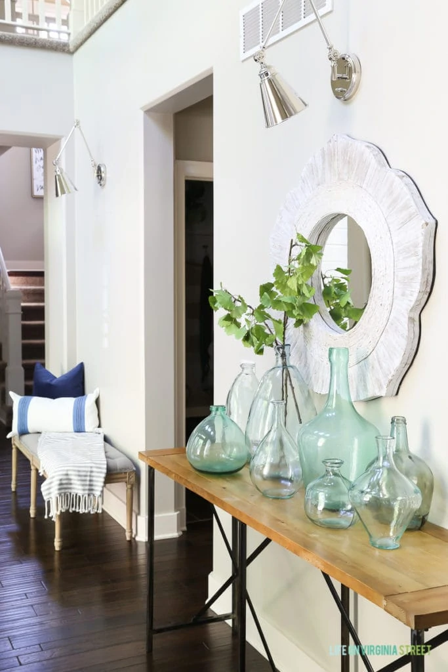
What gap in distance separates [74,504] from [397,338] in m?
2.56

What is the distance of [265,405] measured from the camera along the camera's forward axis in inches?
97.4

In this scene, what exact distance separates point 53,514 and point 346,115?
103 inches

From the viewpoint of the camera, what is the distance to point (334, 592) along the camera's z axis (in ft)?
6.88

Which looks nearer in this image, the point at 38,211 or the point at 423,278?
the point at 423,278

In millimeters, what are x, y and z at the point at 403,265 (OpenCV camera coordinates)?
(485, -190, 2068)

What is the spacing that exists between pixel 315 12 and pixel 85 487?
2.69 m

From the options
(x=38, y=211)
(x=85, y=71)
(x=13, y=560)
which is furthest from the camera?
(x=38, y=211)

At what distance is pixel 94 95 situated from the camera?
4.90m

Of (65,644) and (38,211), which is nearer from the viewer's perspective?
(65,644)

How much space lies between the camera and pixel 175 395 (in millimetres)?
4441

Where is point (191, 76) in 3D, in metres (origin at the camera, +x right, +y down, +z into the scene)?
(-0.14, -1.17, 3.45)

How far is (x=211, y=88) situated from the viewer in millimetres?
3619

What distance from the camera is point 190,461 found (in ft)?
8.27

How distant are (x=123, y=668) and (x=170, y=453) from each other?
2.60 ft

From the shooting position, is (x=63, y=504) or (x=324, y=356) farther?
(x=63, y=504)

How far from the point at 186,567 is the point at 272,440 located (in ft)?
6.10

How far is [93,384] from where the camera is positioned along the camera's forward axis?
5062mm

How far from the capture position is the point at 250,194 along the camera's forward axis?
296 centimetres

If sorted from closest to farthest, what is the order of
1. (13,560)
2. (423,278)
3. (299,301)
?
(423,278), (299,301), (13,560)

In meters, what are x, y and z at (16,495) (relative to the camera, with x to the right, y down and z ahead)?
(-1.38, 1.07, 5.11)

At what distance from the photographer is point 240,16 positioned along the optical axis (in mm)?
2941

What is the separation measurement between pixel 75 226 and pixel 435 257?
3741 mm
